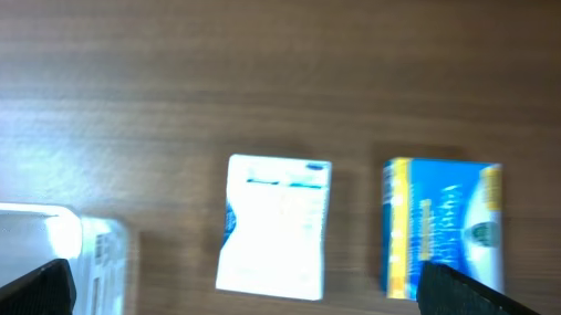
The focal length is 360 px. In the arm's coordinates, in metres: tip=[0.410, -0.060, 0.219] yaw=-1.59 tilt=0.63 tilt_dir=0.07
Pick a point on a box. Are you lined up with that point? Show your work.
Box: at (442, 192)
Going straight down, the gripper lands at: (270, 239)
Error right in the picture ≈ 0.135 m
Error up in the picture ≈ 0.038 m
Picture right, in the arm's axes = (cos(yaw), sin(yaw)) = (cos(-1.59), sin(-1.59)) = (-0.019, -1.000)
Picture up, in the arm's axes = (-sin(yaw), cos(yaw)) = (1.000, -0.019)
Move = error right × picture right + error up × picture up = 0.135 × (-0.019, -1.000) + 0.038 × (1.000, -0.019) = (0.035, -0.136) m
Goal = tip + move = (0.410, -0.060) + (0.035, -0.136) = (0.445, -0.196) m
Length of the move = √(0.035² + (-0.136)²) = 0.140 m
Lined up (within 0.02 m)? 0.140 ≥ 0.02, so no
